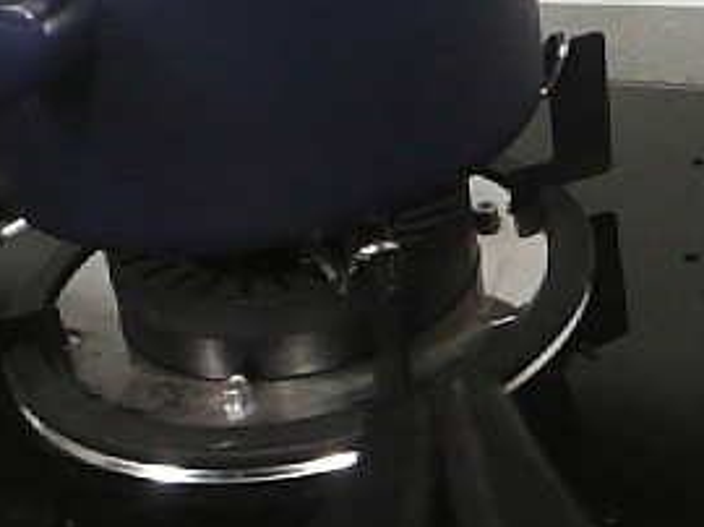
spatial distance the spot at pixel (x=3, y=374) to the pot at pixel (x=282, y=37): 6 inches
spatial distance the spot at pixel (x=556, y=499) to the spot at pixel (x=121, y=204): 9 inches
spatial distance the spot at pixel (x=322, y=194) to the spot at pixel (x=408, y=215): 2 inches
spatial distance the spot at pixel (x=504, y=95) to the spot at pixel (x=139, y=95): 4 inches
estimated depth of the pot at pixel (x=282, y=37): 11 inches
